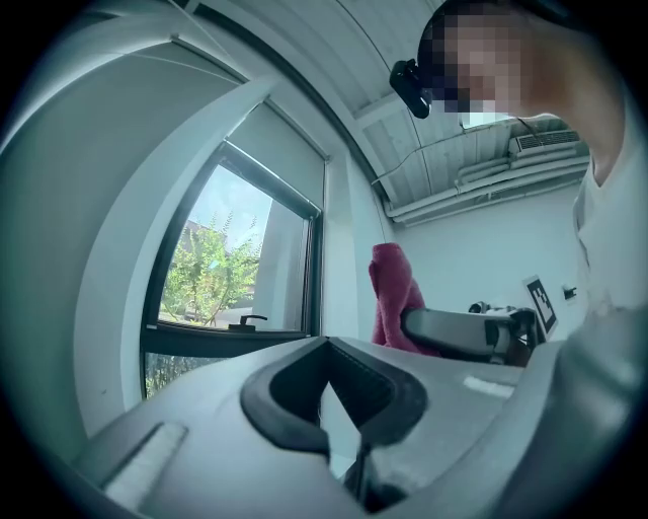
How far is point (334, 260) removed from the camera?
0.890 m

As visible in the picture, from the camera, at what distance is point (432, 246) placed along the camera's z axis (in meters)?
1.820

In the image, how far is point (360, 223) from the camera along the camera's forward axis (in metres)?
1.008

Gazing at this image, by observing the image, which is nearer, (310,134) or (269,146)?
(269,146)

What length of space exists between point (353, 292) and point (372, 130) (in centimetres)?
158.9

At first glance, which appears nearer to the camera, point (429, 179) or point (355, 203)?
point (355, 203)

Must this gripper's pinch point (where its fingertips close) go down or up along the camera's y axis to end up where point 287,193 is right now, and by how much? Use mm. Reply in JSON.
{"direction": "up", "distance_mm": 449}

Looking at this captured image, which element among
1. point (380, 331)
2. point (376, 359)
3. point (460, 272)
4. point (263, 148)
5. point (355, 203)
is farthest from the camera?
point (460, 272)

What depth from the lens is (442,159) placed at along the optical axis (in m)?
1.382

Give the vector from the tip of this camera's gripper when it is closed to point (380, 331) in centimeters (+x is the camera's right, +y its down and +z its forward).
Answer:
(3.7, 0.5, 0.3)

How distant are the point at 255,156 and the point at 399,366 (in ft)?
3.033

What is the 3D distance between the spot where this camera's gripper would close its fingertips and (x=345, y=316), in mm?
669

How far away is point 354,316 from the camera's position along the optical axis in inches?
27.49

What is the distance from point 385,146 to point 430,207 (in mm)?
991

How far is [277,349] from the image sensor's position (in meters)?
0.084

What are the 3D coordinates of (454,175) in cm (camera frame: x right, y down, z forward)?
(175.1, -112.9, 154.1)

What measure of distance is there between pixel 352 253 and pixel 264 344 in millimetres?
617

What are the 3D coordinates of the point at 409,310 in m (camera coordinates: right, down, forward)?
(0.064, 0.038, 0.103)

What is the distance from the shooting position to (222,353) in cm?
44.6

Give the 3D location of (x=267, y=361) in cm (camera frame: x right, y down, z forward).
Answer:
(-3.0, 5.4, 6.9)

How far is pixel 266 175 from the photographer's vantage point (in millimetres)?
739

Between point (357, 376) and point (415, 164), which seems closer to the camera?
point (357, 376)

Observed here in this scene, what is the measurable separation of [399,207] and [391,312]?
7.199 ft

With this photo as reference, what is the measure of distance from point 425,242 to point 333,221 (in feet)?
5.330

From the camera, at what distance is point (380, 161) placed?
140.4cm

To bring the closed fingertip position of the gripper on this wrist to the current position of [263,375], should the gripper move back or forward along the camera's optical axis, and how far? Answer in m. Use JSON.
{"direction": "back", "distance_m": 0.054}

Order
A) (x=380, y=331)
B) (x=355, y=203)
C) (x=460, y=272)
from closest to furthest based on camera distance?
(x=380, y=331) < (x=355, y=203) < (x=460, y=272)
